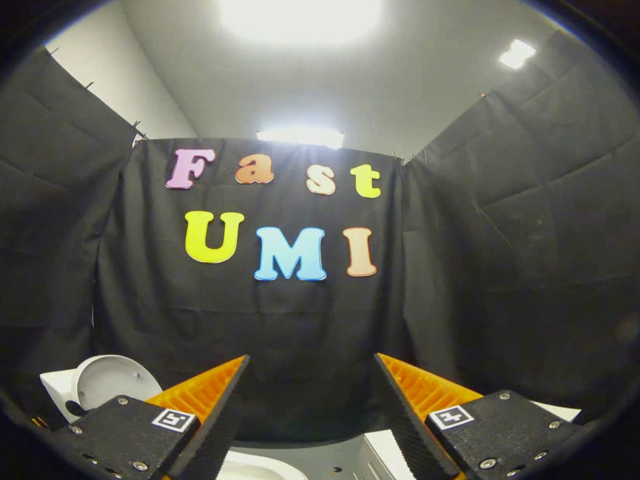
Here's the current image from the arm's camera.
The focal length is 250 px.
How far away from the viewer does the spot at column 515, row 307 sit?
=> around 0.603 m
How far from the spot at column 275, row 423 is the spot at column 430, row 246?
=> around 1.263 m
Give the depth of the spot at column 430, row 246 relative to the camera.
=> around 1.173 m
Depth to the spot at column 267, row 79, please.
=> around 2.227 m
